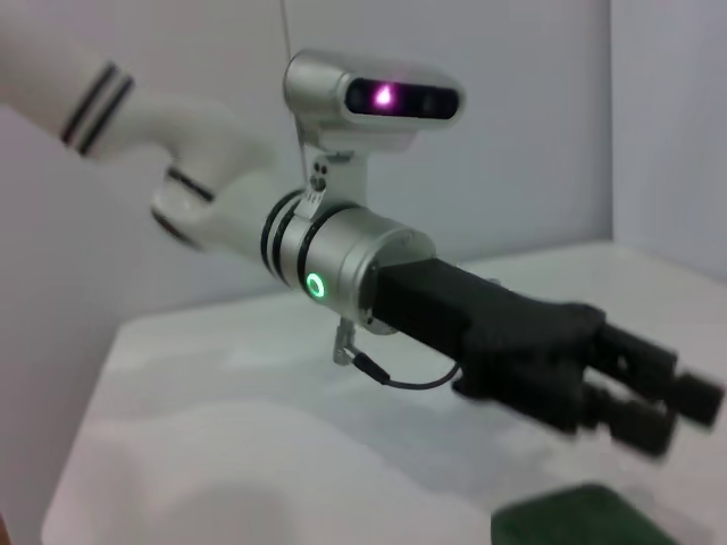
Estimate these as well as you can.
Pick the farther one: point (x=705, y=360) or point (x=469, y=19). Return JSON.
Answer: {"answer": "point (x=469, y=19)"}
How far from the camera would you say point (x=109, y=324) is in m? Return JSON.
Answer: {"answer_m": 0.736}
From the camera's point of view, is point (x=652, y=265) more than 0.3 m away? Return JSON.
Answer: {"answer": true}
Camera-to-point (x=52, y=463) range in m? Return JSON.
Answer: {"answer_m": 0.751}
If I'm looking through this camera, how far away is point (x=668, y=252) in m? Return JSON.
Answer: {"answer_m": 0.795}
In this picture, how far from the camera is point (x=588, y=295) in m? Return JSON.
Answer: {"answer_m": 0.737}
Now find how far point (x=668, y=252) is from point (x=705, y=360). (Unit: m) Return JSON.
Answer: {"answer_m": 0.246}
